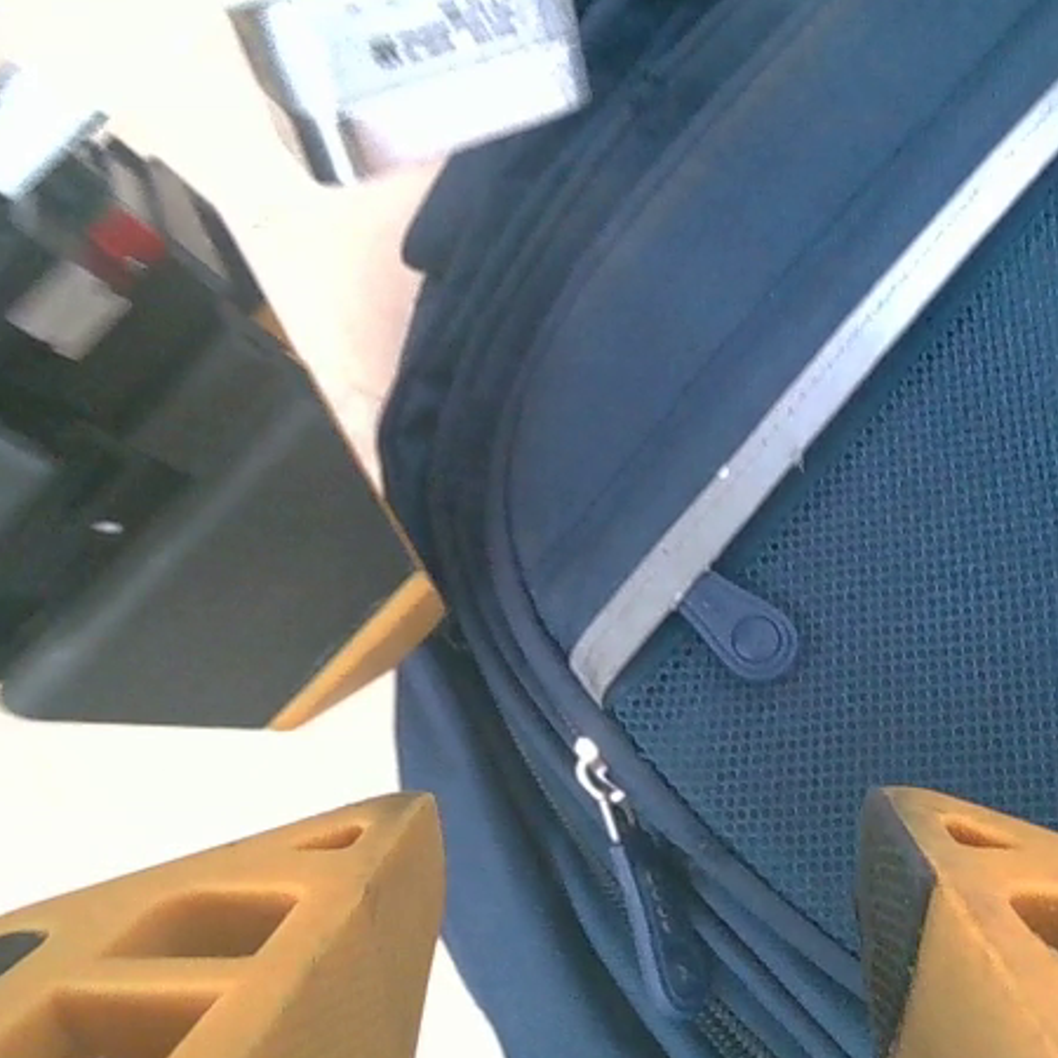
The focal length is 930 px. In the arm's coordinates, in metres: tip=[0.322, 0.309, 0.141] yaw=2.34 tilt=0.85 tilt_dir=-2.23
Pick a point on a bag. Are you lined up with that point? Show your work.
Bag: at (901, 393)
Where the gripper would land, going straight down: (720, 844)
Error right in the image ≈ 0.038 m
Error up in the image ≈ 0.083 m
Image right, in the arm's axes = (cos(yaw), sin(yaw)) = (cos(2.34), sin(2.34)) = (-0.696, 0.718)
Image up, in the arm's axes = (-sin(yaw), cos(yaw)) = (-0.718, -0.696)
Move = error right × image right + error up × image up = 0.038 × (-0.696, 0.718) + 0.083 × (-0.718, -0.696) = (-0.086, -0.030) m
New position = tip + move = (0.322, 0.309) + (-0.086, -0.030) = (0.236, 0.279) m
Distance to move = √((-0.086)² + (-0.030)²) = 0.091 m
Lined up (within 0.02 m)? 0.091 ≥ 0.02, so no
